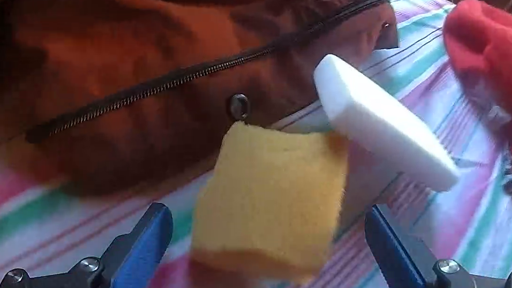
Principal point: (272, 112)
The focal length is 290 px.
(1) From the gripper camera's point of view, where exactly is the tan sponge? Please answer with x, y, z in centimeters using the axes x right, y down, z forward.
Solution: 0.0, 3.2, 10.6
